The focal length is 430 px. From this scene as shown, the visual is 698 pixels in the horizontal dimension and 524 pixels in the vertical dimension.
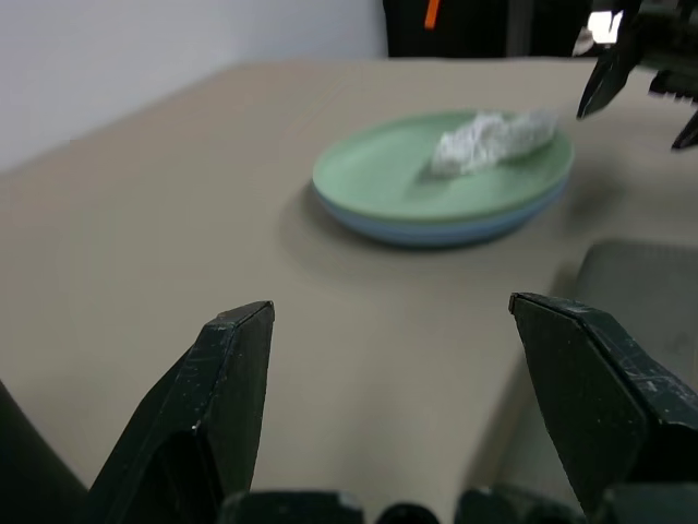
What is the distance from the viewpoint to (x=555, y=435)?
0.083 meters

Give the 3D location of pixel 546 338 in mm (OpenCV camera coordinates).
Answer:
(40, 15, 87)

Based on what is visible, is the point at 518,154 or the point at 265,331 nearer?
the point at 265,331

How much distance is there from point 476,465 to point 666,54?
10.34 inches

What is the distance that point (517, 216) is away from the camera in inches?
10.93

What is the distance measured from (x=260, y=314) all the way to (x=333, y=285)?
18.3 centimetres

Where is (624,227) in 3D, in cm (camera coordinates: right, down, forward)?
(17.8, -2.3, 27.5)

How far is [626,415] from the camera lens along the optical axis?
6.2 cm

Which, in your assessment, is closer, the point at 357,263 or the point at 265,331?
the point at 265,331

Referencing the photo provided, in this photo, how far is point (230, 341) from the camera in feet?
0.243

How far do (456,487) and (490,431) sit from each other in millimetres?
29

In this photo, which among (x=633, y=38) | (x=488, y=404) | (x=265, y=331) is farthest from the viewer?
(x=633, y=38)

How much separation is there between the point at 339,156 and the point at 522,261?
197 mm

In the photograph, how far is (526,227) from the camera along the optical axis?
0.951ft

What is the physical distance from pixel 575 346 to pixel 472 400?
0.440 ft

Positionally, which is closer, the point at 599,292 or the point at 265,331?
the point at 265,331

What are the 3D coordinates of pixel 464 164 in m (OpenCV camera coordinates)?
(0.093, -0.081, 0.350)

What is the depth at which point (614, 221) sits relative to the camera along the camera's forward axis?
0.282 metres

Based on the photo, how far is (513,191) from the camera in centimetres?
31.6

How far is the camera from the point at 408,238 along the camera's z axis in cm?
28.2

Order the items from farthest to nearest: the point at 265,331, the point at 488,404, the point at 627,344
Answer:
the point at 488,404, the point at 265,331, the point at 627,344

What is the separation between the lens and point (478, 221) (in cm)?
27.2

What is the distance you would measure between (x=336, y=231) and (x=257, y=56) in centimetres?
70.2
